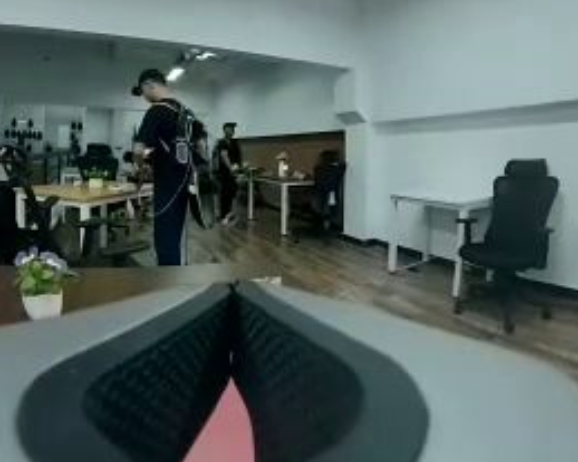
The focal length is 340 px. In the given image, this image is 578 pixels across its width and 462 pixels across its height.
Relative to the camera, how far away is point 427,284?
9.457ft

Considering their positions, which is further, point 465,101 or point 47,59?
point 47,59

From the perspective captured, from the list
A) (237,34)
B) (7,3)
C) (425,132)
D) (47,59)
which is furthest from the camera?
(47,59)

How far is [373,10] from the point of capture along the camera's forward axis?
10.528 ft

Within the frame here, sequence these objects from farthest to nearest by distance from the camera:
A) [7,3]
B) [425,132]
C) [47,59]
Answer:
[47,59], [425,132], [7,3]

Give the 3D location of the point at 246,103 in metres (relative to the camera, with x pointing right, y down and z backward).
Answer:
(-0.703, -2.148, -5.445)

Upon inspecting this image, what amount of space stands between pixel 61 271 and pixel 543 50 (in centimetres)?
304.9

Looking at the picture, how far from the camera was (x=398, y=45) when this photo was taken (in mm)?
3090

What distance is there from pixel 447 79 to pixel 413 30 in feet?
2.126

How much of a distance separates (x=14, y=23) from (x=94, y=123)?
2.801m

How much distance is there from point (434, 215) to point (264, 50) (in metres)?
2.338

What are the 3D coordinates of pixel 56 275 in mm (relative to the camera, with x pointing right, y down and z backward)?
(-441, 113, -588)

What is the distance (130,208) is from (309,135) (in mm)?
2822

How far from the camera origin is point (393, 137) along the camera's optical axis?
3.559 metres

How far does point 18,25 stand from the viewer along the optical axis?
1.832 m

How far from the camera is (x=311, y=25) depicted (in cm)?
312.4

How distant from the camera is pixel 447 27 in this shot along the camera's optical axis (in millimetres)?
2582

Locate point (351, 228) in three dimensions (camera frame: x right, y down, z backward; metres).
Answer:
(0.743, -0.014, -4.139)

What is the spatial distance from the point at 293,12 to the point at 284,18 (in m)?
0.144

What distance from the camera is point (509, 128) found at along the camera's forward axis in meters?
2.488

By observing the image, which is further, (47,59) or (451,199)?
(47,59)

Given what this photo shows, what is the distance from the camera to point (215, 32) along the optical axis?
2.665 metres

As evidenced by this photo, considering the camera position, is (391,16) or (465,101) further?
(391,16)
